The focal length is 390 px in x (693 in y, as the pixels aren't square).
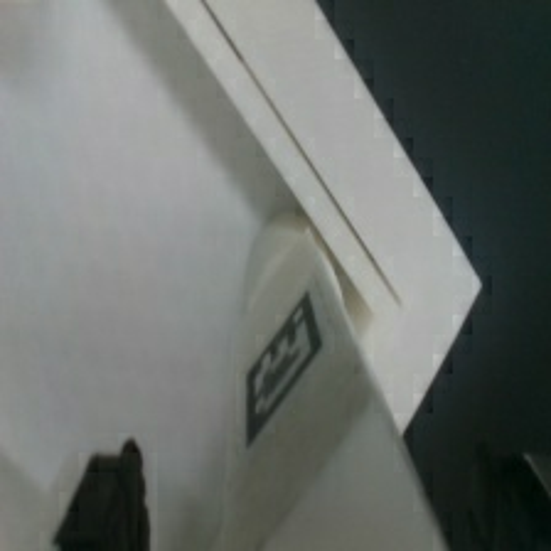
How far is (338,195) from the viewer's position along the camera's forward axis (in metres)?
0.122

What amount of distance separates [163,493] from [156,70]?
0.319ft

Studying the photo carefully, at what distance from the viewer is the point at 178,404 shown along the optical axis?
159mm

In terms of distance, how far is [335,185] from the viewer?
0.121m

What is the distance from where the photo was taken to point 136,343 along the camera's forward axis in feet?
0.501

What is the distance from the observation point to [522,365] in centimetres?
17.3

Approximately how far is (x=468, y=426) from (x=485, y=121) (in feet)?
0.252

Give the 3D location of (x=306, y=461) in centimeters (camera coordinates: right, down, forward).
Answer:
(0.5, 1.9, 6.9)

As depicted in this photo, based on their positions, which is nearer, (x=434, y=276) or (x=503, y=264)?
(x=434, y=276)

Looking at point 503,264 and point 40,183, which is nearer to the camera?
point 40,183

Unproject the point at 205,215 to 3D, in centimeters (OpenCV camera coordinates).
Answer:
(-2.8, -1.2, 14.6)

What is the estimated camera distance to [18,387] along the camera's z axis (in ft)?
0.501

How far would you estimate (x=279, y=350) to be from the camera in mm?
85

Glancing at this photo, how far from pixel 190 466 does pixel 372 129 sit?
10.6 cm

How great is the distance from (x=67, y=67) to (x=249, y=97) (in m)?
0.066

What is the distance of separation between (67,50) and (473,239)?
157 millimetres

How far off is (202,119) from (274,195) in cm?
3.0

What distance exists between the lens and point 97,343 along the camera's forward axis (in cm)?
15.2

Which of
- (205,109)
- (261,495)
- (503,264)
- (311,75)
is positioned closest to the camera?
(261,495)

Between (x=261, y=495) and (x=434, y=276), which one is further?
(x=434, y=276)

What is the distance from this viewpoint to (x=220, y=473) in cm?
16.5

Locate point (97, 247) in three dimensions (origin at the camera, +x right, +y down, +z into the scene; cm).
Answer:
(-6.8, -0.5, 14.5)

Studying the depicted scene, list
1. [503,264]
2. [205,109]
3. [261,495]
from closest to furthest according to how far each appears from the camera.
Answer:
[261,495], [205,109], [503,264]
